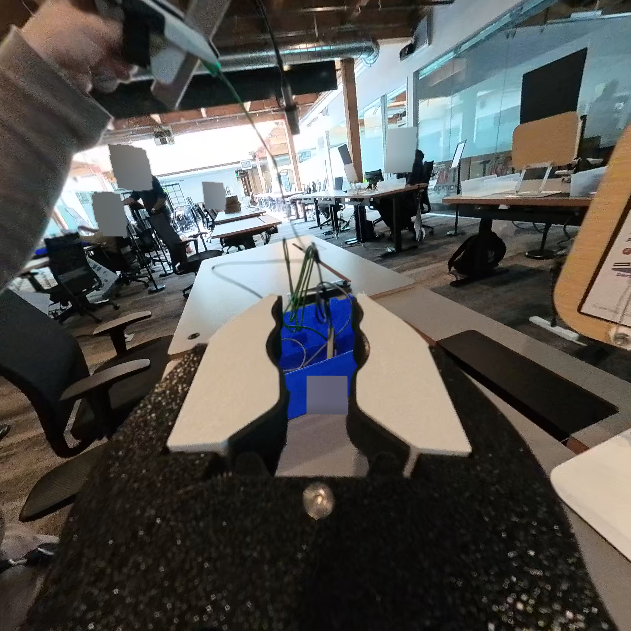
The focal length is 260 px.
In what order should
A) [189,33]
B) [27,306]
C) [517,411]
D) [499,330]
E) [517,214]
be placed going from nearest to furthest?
[189,33] → [517,411] → [499,330] → [27,306] → [517,214]

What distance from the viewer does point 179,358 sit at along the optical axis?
69.7 centimetres

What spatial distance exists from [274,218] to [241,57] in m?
2.597

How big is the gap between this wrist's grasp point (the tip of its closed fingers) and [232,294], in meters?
0.956

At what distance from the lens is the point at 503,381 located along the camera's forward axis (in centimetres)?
44.2

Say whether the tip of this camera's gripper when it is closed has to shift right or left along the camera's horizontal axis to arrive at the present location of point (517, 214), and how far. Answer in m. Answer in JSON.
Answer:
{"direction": "right", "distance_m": 1.225}

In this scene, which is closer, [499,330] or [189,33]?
[189,33]

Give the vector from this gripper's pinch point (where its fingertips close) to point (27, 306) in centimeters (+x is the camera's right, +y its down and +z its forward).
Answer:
(-110.2, -2.6, 87.0)

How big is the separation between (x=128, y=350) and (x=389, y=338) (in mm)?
1524

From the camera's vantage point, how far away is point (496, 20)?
3320 mm

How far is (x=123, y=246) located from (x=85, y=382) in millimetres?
4072

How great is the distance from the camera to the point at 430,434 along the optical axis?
0.214ft

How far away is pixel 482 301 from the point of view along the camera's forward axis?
6.663 ft

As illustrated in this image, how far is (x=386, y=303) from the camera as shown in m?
0.764

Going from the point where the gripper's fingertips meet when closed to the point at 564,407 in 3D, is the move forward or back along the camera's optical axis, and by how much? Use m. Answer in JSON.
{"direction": "forward", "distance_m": 0.238}

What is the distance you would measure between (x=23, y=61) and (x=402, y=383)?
433 mm

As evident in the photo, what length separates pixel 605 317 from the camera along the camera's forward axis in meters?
0.274

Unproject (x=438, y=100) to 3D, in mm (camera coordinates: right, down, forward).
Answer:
(2106, -3670, 4517)

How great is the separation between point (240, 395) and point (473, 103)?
561.9 centimetres

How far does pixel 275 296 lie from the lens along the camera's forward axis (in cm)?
12.1

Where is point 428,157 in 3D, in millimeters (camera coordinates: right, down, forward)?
(2131, -2974, 4996)

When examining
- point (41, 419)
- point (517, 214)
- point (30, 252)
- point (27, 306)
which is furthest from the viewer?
point (517, 214)

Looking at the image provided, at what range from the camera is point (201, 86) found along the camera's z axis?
408.4 cm

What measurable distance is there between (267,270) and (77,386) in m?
0.805

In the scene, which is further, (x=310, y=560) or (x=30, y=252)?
(x=30, y=252)

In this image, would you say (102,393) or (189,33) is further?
(102,393)

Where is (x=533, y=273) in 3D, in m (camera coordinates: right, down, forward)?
(1.887, -0.359, 2.287)
